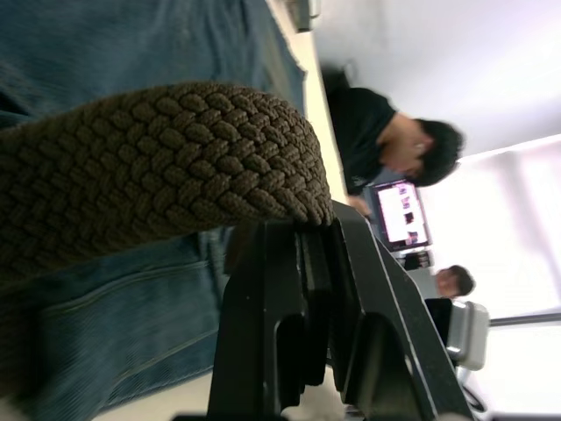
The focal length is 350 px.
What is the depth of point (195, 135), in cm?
6.4
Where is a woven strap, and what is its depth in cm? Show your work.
Pixel: (129, 170)
Edge pixels: (133, 92), (164, 237)
Apparent size = √((164 - 133)² + (237 - 92)²) = 148 px
Physical size ≈ 2.9 cm
Distance = focal length × physical size / apparent size = 350 × 2.9 / 148 = 6.9 cm
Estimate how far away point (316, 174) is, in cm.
7.2
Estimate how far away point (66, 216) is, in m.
0.070
